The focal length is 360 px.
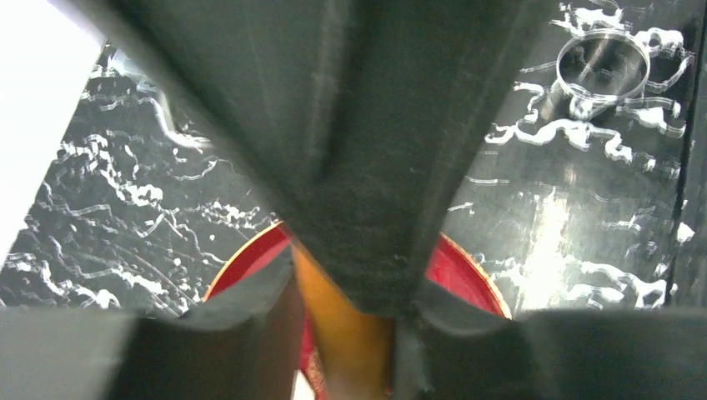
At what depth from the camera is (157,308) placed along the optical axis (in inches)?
15.32

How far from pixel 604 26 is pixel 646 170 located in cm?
15.1

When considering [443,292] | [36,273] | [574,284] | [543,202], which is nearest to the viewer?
[443,292]

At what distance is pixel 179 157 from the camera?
0.434 metres

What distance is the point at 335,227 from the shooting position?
0.060m

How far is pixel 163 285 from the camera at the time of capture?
39.4 centimetres

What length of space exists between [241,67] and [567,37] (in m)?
0.415

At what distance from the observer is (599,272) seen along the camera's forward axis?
29.7 cm

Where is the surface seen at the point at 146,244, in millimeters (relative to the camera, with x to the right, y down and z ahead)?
(-232, 47, 414)

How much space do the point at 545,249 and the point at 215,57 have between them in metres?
0.332

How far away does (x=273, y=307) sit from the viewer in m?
0.085

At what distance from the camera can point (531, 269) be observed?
310 mm

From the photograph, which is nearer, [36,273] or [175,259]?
[175,259]

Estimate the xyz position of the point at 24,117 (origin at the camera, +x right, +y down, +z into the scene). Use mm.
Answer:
(-432, -115, 477)

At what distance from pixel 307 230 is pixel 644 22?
0.440 metres

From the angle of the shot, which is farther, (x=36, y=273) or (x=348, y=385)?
(x=36, y=273)

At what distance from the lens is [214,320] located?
6.7 cm

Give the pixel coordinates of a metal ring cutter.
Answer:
[602, 67]
